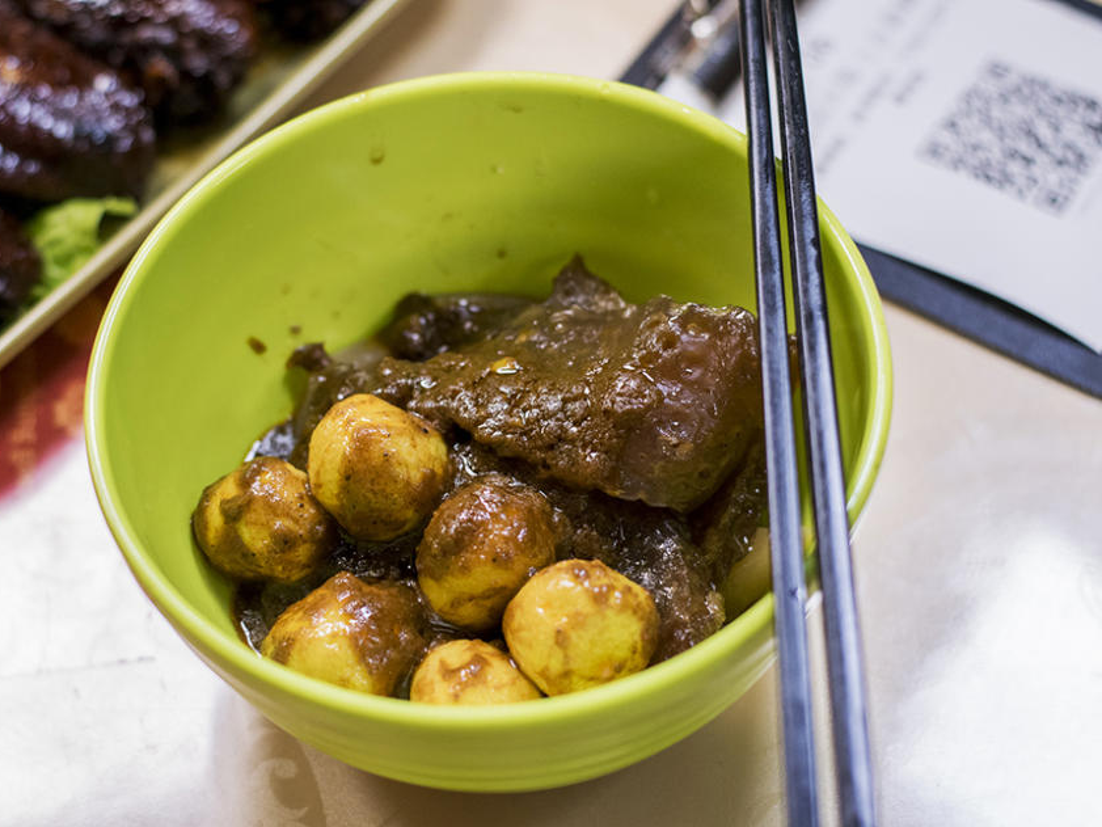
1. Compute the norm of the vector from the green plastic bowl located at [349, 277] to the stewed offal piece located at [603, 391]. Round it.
approximately 7 cm
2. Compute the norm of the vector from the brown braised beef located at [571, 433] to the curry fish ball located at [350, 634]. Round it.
approximately 5 cm
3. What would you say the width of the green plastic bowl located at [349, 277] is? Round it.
approximately 13 cm
